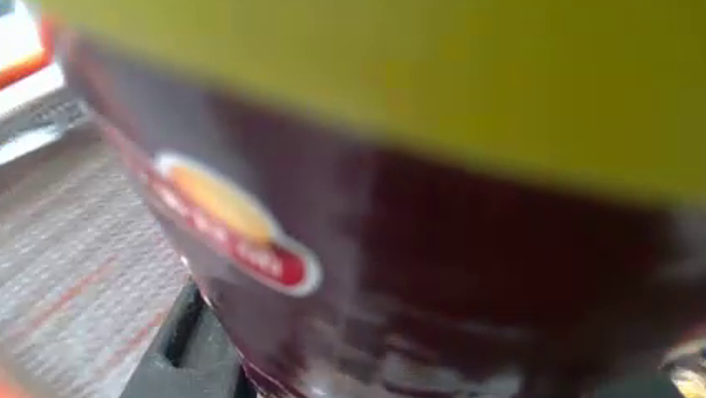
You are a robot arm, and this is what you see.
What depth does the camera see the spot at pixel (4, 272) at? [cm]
51.7

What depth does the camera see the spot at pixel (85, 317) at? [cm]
48.7

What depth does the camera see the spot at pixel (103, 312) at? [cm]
49.1

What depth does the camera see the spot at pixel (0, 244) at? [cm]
53.9

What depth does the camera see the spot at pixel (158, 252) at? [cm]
53.4

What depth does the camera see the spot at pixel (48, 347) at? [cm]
46.5

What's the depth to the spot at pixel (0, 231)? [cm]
54.8

